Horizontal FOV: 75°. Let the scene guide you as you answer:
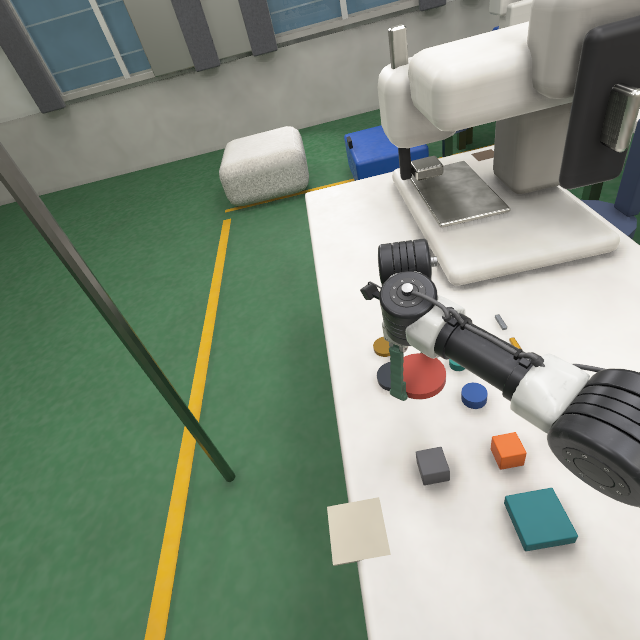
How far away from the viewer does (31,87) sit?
170.83 inches

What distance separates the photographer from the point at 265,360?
219.5 centimetres

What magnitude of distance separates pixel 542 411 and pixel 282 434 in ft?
4.951

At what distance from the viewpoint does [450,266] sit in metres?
1.144

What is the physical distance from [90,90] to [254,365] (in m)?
4.170

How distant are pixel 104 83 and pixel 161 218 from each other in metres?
1.963

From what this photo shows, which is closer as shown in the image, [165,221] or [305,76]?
[165,221]

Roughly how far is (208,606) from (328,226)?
1388mm

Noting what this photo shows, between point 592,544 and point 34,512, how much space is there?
2091 mm

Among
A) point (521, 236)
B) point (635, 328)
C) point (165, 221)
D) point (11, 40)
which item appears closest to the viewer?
point (635, 328)

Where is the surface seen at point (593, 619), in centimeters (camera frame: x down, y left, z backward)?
(42.3, -38.6, -58.3)

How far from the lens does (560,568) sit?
24.98 inches

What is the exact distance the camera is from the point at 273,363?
7.106 feet

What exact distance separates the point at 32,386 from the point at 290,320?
1.581 m

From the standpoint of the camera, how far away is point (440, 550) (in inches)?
27.04

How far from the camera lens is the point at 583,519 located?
26.62 inches

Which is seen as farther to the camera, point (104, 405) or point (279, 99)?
point (279, 99)

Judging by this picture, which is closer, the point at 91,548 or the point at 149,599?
the point at 149,599

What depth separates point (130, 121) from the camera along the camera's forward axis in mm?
4776

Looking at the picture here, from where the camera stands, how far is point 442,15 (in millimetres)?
4379

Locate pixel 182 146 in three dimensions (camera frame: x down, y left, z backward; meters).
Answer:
(-2.101, 1.665, -5.004)

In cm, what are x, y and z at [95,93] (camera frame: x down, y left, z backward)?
(-251.1, 248.8, -458.1)

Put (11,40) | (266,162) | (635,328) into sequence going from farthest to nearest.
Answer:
(11,40) → (266,162) → (635,328)
